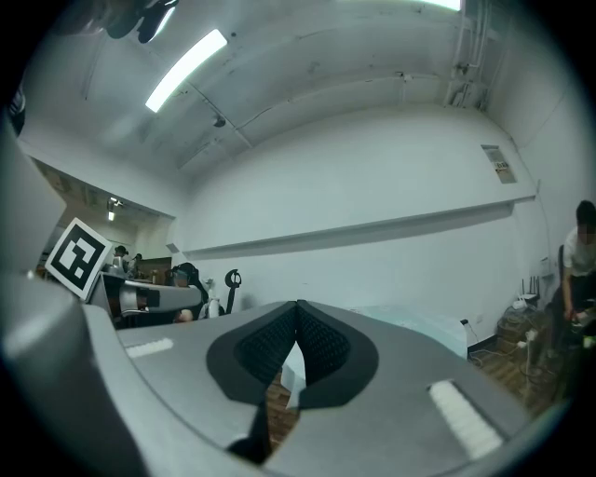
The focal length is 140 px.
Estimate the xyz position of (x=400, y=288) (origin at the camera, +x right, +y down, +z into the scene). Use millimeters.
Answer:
(937, 494, 1078)

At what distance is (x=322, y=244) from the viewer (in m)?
1.472

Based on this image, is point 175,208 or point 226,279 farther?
point 175,208

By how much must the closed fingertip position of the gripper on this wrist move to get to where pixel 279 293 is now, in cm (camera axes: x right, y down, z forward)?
(-20.6, 61.1, 141.3)

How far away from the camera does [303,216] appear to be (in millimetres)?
1448

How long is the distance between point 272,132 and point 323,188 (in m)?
1.329

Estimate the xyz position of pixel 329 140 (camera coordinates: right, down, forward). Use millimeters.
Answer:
(379, -1170, 1534)

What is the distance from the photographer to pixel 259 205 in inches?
67.20

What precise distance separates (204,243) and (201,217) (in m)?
0.526

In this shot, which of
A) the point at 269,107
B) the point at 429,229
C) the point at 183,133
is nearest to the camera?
the point at 429,229

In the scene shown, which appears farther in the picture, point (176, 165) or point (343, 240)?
point (176, 165)

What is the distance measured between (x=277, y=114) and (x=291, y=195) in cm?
122.3

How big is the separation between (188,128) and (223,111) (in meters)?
0.798

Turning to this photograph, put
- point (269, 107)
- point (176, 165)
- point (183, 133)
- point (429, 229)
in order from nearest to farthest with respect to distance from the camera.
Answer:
point (429, 229) < point (269, 107) < point (183, 133) < point (176, 165)

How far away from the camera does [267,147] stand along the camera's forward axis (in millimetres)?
1916

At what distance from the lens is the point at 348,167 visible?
1371mm

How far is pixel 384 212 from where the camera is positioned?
3.782ft

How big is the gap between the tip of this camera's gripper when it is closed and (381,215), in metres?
1.313

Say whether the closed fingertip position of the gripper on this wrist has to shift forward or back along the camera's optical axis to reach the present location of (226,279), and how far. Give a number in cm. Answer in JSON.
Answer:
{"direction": "forward", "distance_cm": 104.7}

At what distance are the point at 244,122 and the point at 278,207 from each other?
1417 millimetres

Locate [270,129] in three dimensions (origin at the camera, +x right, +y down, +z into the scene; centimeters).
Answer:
(-41.8, -157.1, 178.8)

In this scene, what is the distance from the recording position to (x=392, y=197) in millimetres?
1147

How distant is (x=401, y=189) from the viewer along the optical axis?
1122 millimetres

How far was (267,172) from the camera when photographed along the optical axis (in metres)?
1.781

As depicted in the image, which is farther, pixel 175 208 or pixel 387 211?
pixel 175 208

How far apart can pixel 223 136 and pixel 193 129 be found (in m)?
0.569

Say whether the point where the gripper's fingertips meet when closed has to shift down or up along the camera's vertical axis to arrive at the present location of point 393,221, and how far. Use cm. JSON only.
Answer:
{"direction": "up", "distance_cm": 17.6}
